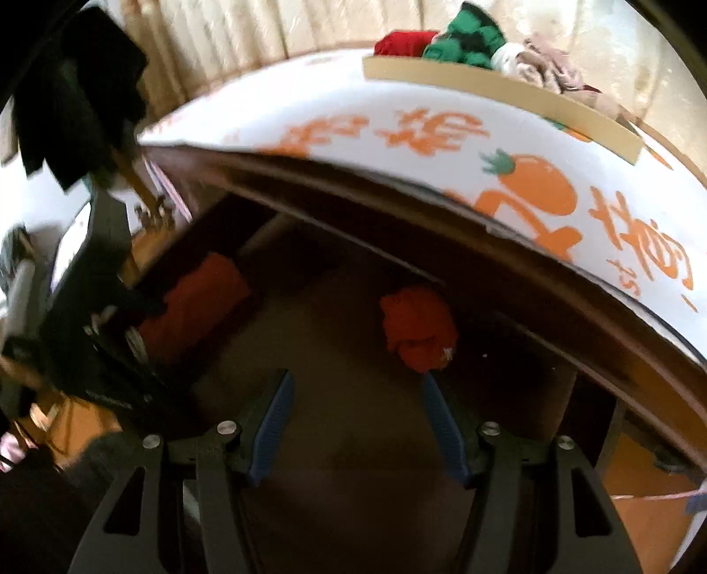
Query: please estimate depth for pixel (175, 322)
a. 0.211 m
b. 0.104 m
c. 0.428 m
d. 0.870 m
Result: a
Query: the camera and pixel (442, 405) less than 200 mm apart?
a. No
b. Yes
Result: b
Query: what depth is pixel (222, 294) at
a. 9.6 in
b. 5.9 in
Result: a
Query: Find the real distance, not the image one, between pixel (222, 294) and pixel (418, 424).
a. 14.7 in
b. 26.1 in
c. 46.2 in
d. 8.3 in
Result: d
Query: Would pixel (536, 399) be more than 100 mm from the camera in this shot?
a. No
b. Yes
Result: b
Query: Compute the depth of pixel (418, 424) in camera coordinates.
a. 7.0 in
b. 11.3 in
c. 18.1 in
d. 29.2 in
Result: a
